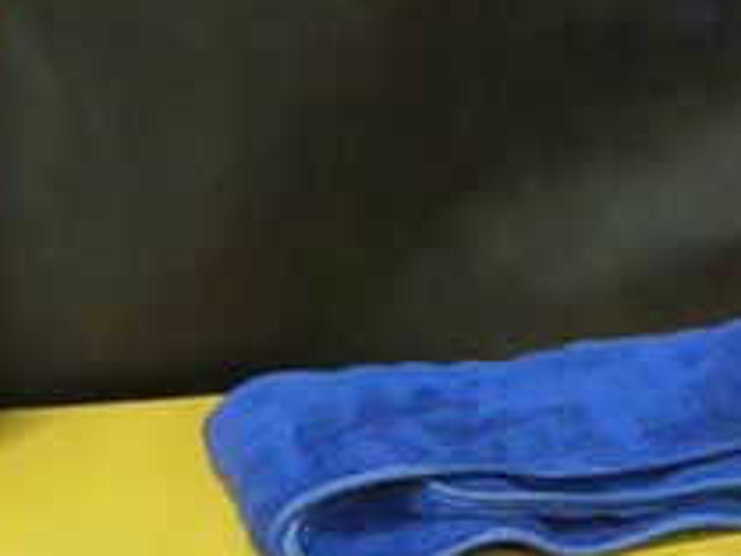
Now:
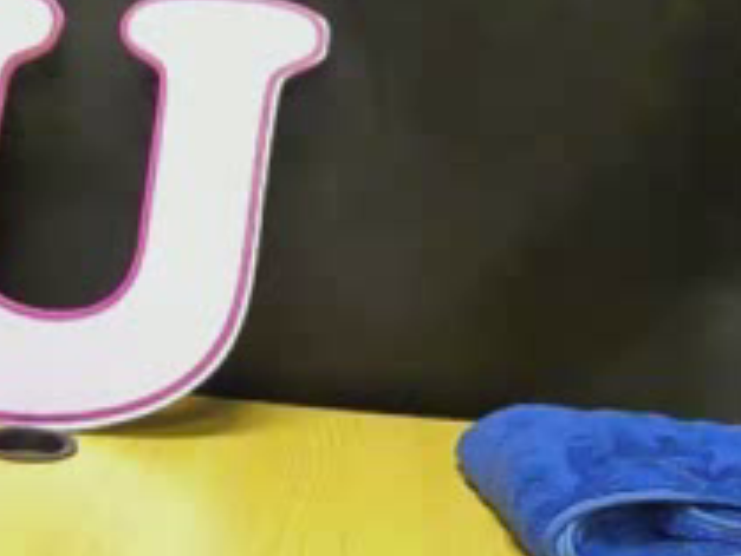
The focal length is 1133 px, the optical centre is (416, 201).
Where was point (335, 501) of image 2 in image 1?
[84, 515]
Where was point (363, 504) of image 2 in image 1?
[114, 515]
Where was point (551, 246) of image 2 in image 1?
[273, 193]
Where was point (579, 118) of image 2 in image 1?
[273, 50]
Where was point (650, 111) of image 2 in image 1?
[351, 29]
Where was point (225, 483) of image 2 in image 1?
out of view
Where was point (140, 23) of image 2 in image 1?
out of view
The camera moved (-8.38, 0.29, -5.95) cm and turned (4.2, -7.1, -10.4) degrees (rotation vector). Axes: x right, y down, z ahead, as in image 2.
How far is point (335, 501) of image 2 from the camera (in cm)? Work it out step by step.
Same point in image 1: (84, 515)
Lens distortion: too large to triangulate
Depth by eye: about 52.7 cm
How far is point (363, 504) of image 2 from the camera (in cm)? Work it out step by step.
Same point in image 1: (114, 515)
Lens distortion: too large to triangulate
Depth by eye: about 52.5 cm
